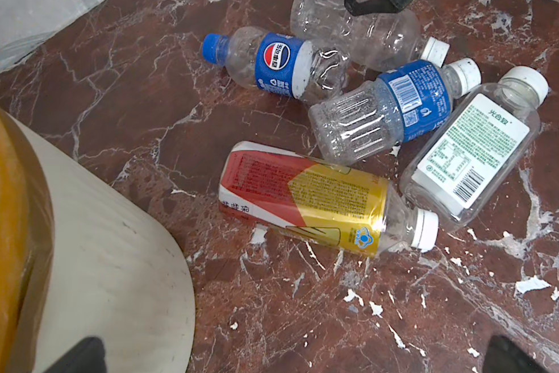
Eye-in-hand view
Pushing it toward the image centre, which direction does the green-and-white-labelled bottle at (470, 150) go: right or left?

Left

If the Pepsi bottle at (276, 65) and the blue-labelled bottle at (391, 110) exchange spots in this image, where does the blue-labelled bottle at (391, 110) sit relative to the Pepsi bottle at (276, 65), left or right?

Left

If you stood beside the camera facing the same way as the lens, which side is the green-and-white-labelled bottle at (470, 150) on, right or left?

Right

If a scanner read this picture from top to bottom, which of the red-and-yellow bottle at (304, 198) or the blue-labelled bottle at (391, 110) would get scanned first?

The blue-labelled bottle

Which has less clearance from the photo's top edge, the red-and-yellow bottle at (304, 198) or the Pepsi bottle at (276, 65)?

The Pepsi bottle

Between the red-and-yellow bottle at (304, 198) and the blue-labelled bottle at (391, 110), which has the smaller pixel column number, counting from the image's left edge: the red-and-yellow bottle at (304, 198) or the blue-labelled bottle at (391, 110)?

The red-and-yellow bottle

